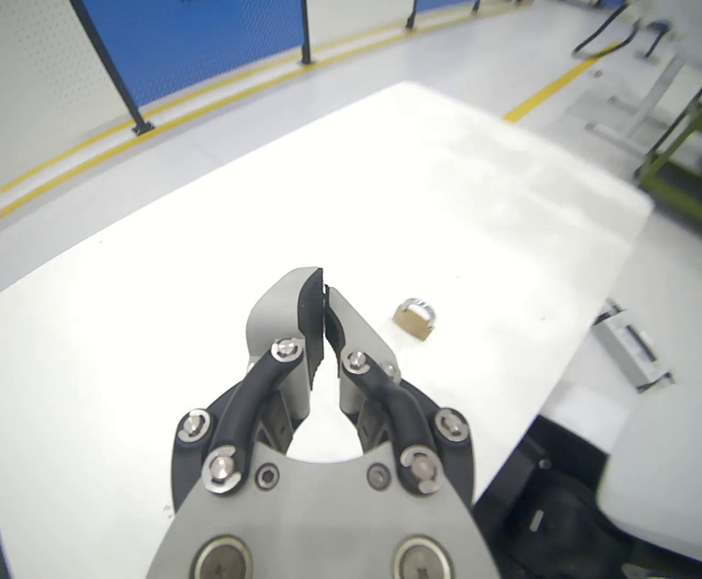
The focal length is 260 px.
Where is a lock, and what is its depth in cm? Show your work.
Position in the image: (415, 320)
Endpoints: (399, 305), (433, 329)
Apparent size = sqrt((433 - 399)^2 + (329 - 305)^2) = 42 px
Real size ≈ 4.3 cm
Depth = focal length * real size / apparent size = 260 * 4.3 / 42 = 26.6 cm
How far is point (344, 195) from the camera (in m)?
0.433
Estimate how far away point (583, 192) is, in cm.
43.7
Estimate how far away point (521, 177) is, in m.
0.454
